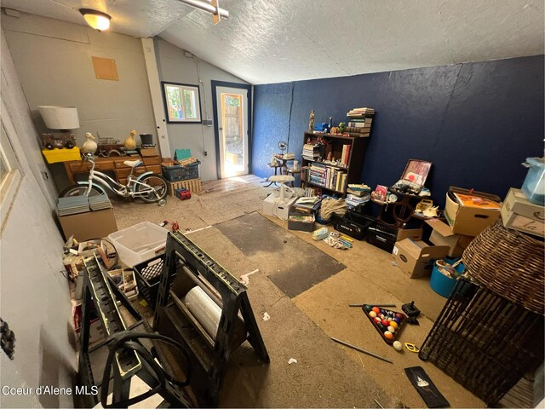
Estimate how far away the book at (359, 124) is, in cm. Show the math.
Endpoints: (348, 124), (371, 123)
Real span ≈ 30.6 cm
Apparent span = sqrt((371 - 348)^2 + (124 - 123)^2) = 23 px
Focal length ≈ 210 px
Depth = focal length * real span / apparent span = 210 * 30.6 / 23 = 279.4 cm
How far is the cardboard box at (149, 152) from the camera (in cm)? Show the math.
Endpoints: (139, 152), (158, 151)
Real span ≈ 31.3 cm
Apparent span = sqrt((158 - 139)^2 + (152 - 151)^2) = 19 px
Depth = focal length * real span / apparent span = 210 * 31.3 / 19 = 345.9 cm
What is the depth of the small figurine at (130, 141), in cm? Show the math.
Endpoints: (132, 130), (132, 150)
Real span ≈ 32.0 cm
Apparent span = 150 - 130 = 20 px
Depth = focal length * real span / apparent span = 210 * 32.0 / 20 = 336.0 cm
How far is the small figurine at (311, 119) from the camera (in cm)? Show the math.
Endpoints: (312, 109), (310, 131)
Real span ≈ 34.8 cm
Apparent span = sqrt((312 - 310)^2 + (131 - 109)^2) = 22 px
Depth = focal length * real span / apparent span = 210 * 34.8 / 22 = 332.2 cm
